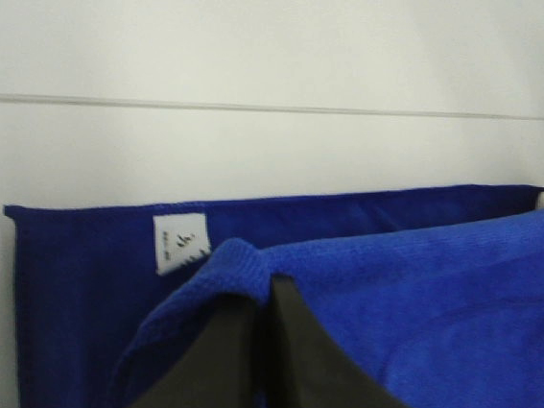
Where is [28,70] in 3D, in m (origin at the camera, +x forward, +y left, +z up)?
(0.216, 0.113, 0.062)

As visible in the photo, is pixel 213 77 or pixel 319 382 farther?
pixel 213 77

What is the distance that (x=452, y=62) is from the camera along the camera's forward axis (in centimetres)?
36.6

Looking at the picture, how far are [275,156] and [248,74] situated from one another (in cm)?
5.4

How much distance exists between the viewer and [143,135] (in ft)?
0.759

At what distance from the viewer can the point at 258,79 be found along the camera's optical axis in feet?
0.911

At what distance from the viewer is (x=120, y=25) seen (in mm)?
250

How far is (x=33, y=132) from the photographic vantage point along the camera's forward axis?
0.206 metres

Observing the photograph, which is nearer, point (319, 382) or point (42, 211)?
point (319, 382)

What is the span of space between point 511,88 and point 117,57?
12.18 inches

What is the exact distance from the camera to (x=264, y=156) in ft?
0.847

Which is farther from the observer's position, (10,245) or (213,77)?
(213,77)

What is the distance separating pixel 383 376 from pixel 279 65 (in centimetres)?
18.4

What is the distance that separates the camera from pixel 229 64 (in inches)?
10.71

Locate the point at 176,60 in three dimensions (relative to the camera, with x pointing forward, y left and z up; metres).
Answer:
(0.257, 0.053, 0.079)

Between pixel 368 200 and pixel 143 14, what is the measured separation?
0.539 feet

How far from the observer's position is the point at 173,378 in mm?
74
